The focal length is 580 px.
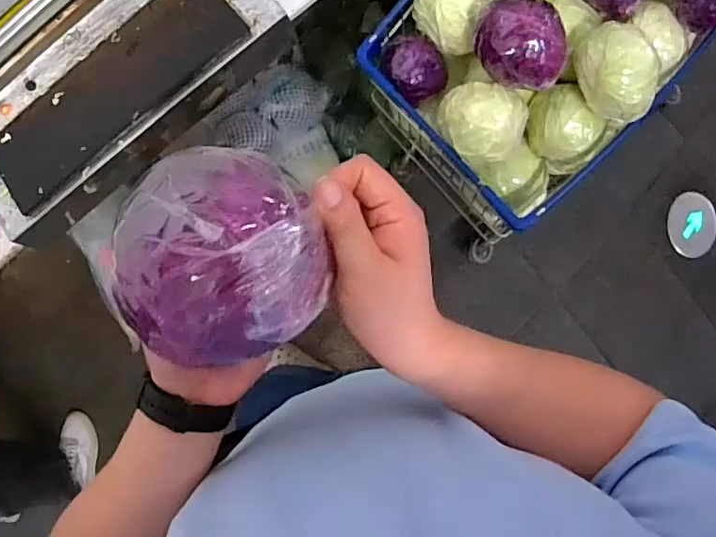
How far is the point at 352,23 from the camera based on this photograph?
4.305 feet

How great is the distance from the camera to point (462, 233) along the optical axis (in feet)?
5.00

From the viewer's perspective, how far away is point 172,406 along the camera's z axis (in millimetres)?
377

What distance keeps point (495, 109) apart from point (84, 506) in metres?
0.62

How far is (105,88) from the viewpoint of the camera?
2.194 feet

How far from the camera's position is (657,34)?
2.294ft

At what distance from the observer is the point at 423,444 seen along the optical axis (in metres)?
0.35

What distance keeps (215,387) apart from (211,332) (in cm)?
11.6

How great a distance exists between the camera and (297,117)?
3.966ft

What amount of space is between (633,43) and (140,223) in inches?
25.22

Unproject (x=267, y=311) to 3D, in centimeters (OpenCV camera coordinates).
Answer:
(-4.4, 2.1, 28.3)

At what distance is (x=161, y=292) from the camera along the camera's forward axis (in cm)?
27.1

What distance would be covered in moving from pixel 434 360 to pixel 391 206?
0.311ft

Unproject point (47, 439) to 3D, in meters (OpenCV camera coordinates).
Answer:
(-0.874, 0.550, 1.507)

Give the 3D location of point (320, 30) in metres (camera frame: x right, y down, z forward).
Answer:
(-0.081, -0.615, 1.426)

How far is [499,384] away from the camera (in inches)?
13.65
